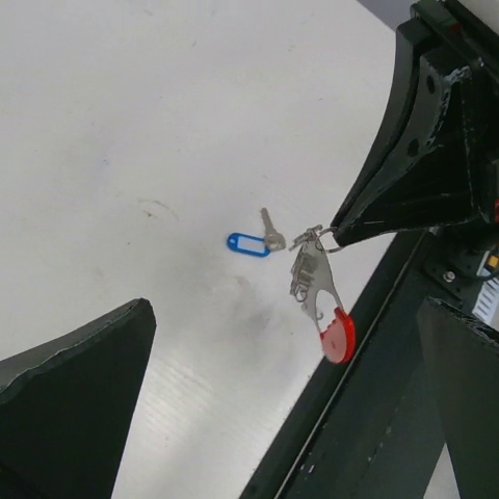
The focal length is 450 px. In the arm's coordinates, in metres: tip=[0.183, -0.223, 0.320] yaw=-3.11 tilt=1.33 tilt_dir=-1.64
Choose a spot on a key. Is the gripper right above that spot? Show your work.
Key: at (276, 243)
Where the gripper would land: (175, 405)
Offset right in the picture ~ 0.090 m
Offset up in the picture ~ 0.173 m
Picture right, in the arm's axes = (cos(yaw), sin(yaw)) = (cos(-3.11), sin(-3.11)) = (-1.000, -0.032)
Picture up, in the arm's axes = (-sin(yaw), cos(yaw)) = (0.032, -1.000)
Move = offset right * picture right + offset up * picture up = 0.090 * (-1.000, -0.032) + 0.173 * (0.032, -1.000) = (-0.084, -0.176) m
New position = tip + move = (0.183, -0.223) + (-0.084, -0.176) = (0.099, -0.399) m
Length of the move = sqrt((-0.084)**2 + (-0.176)**2) = 0.195 m
Lined up (within 0.02 m)? 0.195 >= 0.02, so no
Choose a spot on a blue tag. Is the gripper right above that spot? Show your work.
Blue tag: at (248, 244)
Where the gripper would land: (175, 405)
Offset right in the picture ~ 0.059 m
Offset up in the picture ~ 0.167 m
Picture right, in the arm's axes = (cos(yaw), sin(yaw)) = (cos(-3.11), sin(-3.11)) = (-1.000, -0.032)
Picture up, in the arm's axes = (-sin(yaw), cos(yaw)) = (0.032, -1.000)
Move = offset right * picture right + offset up * picture up = 0.059 * (-1.000, -0.032) + 0.167 * (0.032, -1.000) = (-0.054, -0.169) m
New position = tip + move = (0.183, -0.223) + (-0.054, -0.169) = (0.129, -0.392) m
Length of the move = sqrt((-0.054)**2 + (-0.169)**2) = 0.177 m
Lined up (within 0.02 m)? 0.177 >= 0.02, so no
